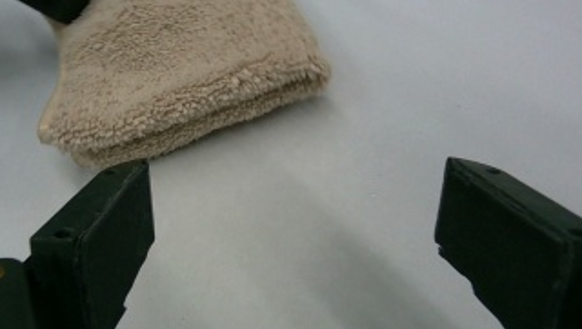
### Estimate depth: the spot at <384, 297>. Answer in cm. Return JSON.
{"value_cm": 14.1}

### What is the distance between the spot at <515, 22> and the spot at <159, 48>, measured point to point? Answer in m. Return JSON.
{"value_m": 0.180}

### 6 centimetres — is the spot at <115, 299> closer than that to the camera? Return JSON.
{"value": false}

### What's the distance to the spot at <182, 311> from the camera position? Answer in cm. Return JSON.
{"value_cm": 14.2}

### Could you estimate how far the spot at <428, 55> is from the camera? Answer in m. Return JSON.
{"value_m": 0.202}

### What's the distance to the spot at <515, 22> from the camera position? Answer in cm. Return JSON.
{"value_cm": 20.9}

